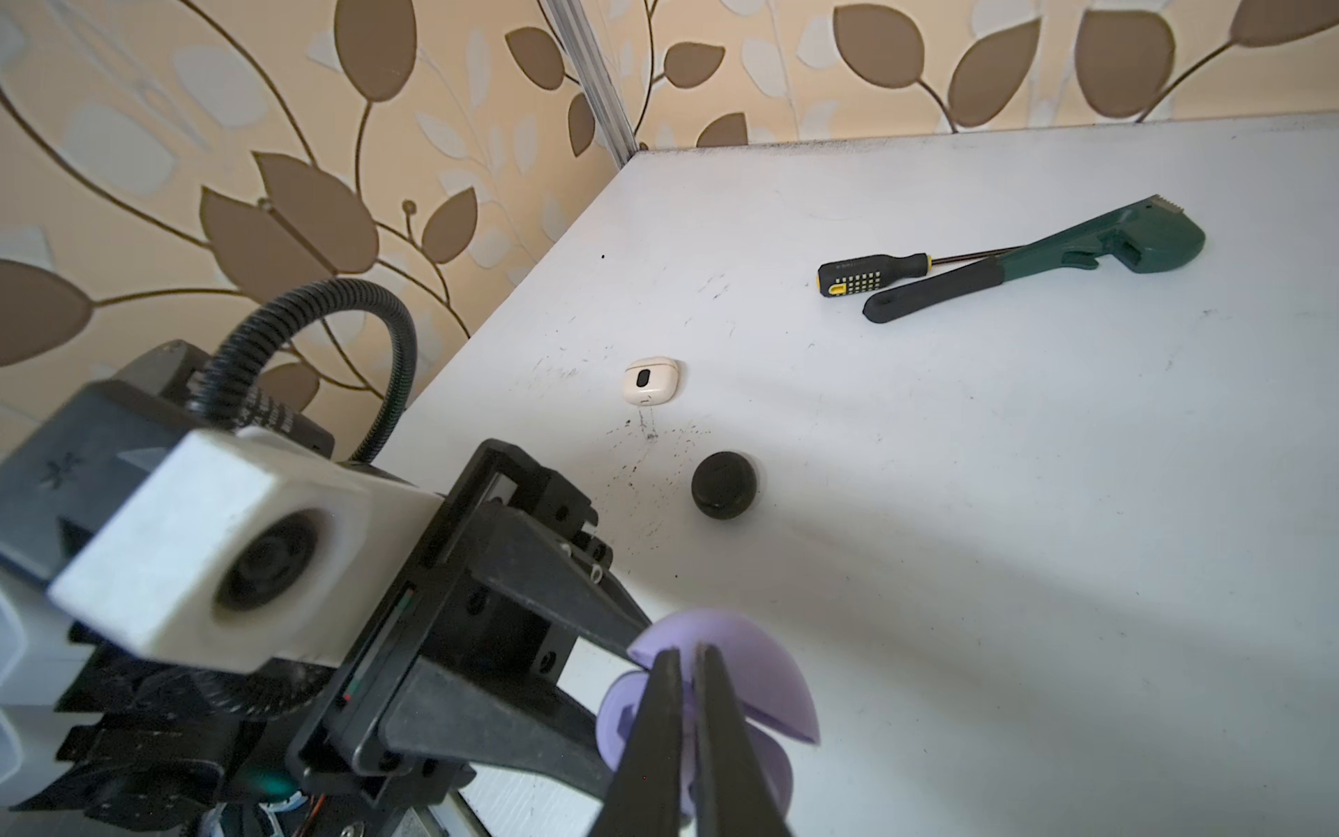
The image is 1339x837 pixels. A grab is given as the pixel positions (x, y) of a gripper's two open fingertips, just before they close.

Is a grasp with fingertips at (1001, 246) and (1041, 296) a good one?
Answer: Yes

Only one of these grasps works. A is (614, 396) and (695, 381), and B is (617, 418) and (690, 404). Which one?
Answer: A

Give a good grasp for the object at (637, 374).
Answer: [[620, 395], [690, 378]]

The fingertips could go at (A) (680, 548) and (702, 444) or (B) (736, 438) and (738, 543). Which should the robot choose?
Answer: B

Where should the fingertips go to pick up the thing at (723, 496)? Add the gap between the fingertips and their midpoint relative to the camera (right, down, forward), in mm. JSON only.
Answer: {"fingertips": [[685, 513], [765, 465]], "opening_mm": 69, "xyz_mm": [30, 60, 356]}

